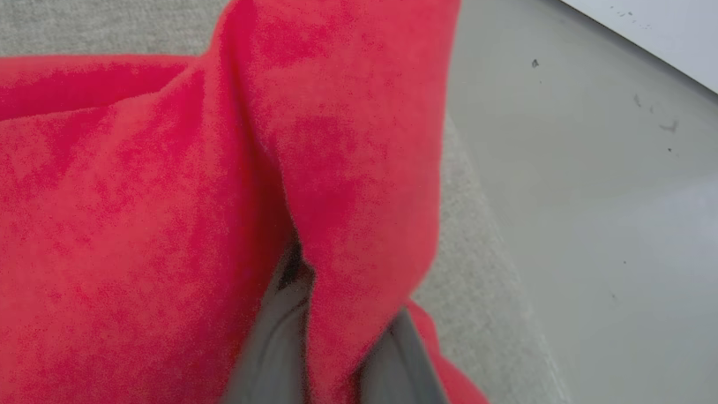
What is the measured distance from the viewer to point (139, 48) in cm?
12.9

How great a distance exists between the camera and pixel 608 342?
1.829 feet

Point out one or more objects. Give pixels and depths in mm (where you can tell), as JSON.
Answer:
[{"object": "washing machine", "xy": [688, 19]}, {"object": "floor", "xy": [645, 284], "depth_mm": 599}]

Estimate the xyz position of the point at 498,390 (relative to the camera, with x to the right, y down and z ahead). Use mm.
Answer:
(44, 60, 140)

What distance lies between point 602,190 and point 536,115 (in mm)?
139

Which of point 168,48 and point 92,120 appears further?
point 168,48

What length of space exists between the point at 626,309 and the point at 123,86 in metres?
0.644

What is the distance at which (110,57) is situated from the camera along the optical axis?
11.4 centimetres

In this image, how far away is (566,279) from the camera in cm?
56.7

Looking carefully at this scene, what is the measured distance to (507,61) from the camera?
638 mm

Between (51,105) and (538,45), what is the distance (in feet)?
2.255

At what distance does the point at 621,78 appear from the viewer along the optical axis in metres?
0.692

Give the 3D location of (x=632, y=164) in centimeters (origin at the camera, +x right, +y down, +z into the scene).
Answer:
(39.8, -5.5, 65.3)

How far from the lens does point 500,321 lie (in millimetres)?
147

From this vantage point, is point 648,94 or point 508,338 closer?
point 508,338

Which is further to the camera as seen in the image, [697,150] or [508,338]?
[697,150]

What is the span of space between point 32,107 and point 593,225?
0.642 m

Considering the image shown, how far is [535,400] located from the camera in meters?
0.143
